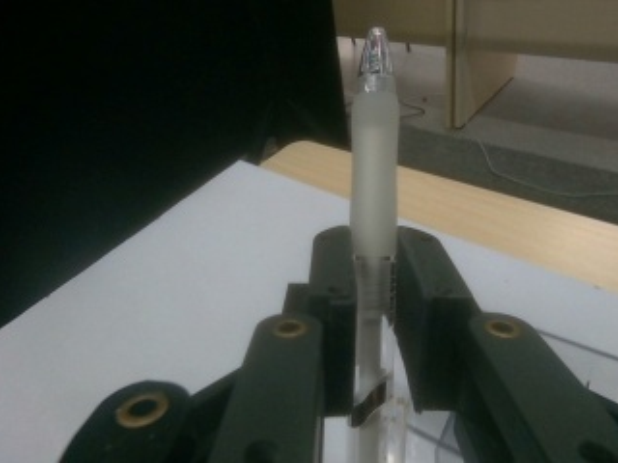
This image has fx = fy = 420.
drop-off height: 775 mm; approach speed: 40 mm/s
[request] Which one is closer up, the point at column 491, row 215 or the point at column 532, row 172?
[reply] the point at column 491, row 215
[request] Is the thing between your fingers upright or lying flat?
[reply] It is upright.
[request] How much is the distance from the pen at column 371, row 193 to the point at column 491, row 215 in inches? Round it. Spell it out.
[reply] fourteen inches
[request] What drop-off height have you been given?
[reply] The drop-off height is 775 mm.
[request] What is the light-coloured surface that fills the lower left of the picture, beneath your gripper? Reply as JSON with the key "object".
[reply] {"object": "white tabletop or sheet"}
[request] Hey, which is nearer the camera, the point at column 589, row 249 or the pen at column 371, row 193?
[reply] the pen at column 371, row 193
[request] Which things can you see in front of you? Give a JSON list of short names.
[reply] ["pen", "dark gripper fingers", "white surface", "light wooden edge", "cable on the floor"]
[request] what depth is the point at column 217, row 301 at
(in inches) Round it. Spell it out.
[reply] fourteen inches
